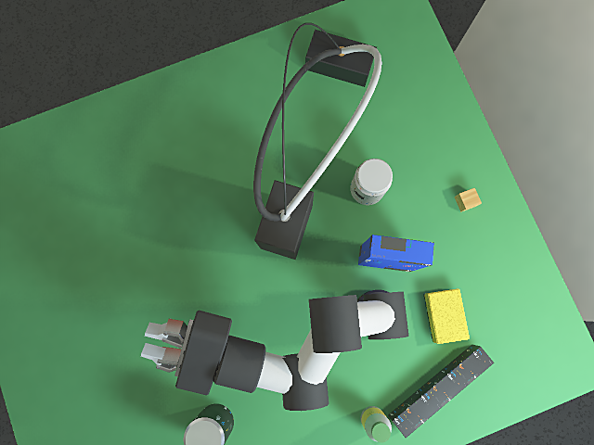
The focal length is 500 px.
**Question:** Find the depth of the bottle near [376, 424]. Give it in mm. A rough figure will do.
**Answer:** 820 mm.

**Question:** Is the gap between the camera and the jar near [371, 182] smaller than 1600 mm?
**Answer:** Yes.

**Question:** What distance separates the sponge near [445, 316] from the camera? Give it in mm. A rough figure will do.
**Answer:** 910 mm.

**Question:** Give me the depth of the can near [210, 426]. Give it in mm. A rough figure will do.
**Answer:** 801 mm.

